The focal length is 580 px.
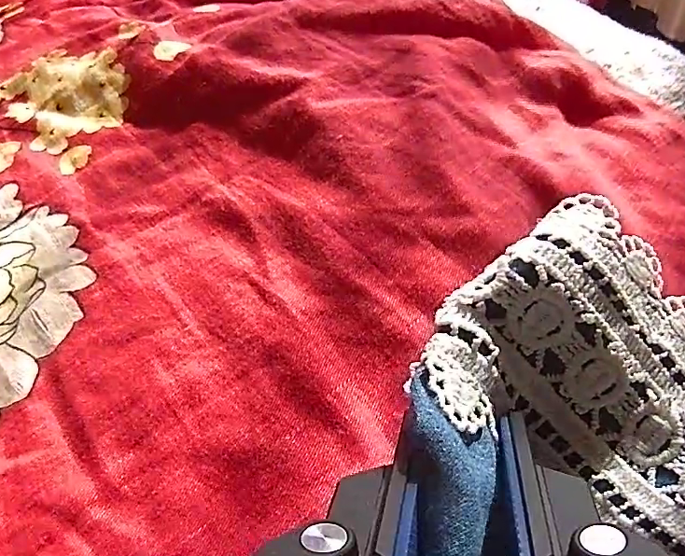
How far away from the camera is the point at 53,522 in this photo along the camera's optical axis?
131 millimetres

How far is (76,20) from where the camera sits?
297 mm

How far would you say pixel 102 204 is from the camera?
8.08 inches

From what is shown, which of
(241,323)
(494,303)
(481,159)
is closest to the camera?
(494,303)

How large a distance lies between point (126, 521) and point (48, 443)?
3.5 cm

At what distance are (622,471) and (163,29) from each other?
269 mm

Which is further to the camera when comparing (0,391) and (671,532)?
(0,391)

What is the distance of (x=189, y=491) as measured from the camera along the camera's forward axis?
13.7 cm

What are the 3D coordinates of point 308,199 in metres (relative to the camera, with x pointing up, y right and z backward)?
(0.026, -0.012, -0.193)

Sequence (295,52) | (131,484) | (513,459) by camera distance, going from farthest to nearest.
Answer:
(295,52), (131,484), (513,459)

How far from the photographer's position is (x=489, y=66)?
246mm

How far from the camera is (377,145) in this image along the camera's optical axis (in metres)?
0.199

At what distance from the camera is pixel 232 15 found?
0.268 meters

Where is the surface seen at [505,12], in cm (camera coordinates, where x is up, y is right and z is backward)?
(13.2, 7.5, -25.5)

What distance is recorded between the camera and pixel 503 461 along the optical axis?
0.099 meters

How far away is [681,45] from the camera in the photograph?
114.7cm

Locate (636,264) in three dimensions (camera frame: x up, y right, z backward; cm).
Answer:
(0.3, 6.7, -11.9)

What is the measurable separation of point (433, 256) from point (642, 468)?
3.57 inches

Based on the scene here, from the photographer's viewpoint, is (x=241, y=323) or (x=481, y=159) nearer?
(x=241, y=323)

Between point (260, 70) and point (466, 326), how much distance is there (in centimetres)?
15.8

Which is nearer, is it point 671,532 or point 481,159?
point 671,532

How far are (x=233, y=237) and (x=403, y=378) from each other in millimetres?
75

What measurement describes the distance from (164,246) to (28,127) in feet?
0.374
